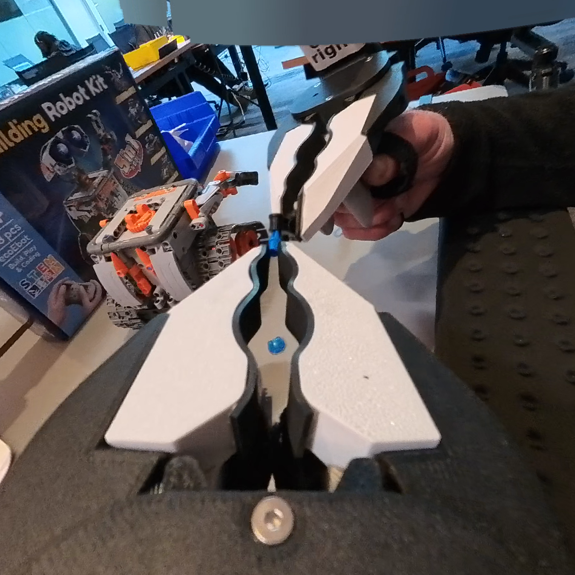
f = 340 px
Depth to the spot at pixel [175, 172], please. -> Approximately 22.2 inches.
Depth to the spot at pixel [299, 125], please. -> Approximately 9.1 inches.
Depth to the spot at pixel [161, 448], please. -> Approximately 2.5 inches.
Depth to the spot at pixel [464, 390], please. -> Approximately 2.9 inches.
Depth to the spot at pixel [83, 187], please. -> Approximately 16.1 inches.
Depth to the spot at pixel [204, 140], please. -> Approximately 24.9 inches.
